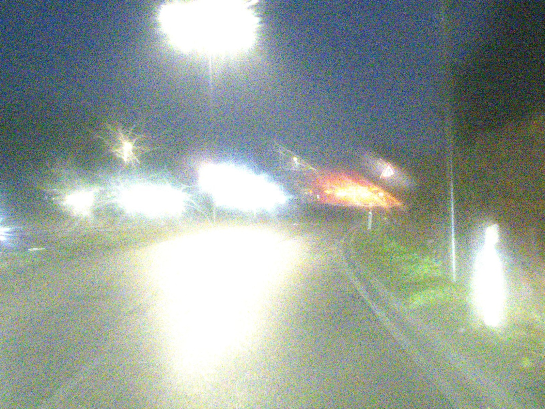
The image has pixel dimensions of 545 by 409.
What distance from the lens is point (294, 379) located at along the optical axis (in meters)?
9.82

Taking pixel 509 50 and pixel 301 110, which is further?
pixel 301 110

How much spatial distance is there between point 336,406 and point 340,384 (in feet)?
3.21

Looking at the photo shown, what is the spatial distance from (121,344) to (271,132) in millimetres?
41729

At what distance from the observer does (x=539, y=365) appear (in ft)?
30.0

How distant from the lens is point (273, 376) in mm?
9773

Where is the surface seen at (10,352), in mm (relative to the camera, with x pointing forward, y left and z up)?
(11106, 2494, -1405)

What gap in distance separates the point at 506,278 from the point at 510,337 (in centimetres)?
82

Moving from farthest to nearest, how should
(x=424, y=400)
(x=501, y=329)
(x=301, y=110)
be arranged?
(x=301, y=110) > (x=501, y=329) > (x=424, y=400)

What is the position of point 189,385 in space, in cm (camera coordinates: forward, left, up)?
(931, 66, -144)

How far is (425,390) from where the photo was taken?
920cm

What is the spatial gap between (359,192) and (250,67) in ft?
24.7

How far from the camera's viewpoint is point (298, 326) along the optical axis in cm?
1337

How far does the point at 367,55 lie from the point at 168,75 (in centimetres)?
905

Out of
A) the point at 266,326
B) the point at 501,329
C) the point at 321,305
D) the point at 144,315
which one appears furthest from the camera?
the point at 321,305

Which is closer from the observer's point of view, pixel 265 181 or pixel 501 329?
pixel 501 329

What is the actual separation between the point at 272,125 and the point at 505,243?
39421mm

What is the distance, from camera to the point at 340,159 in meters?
53.2

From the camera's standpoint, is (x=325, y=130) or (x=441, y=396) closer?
(x=441, y=396)

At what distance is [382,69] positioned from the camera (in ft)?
174

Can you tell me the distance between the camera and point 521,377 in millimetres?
8986

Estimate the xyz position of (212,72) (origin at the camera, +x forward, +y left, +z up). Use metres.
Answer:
(53.08, 2.72, 5.96)

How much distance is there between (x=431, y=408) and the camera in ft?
27.4
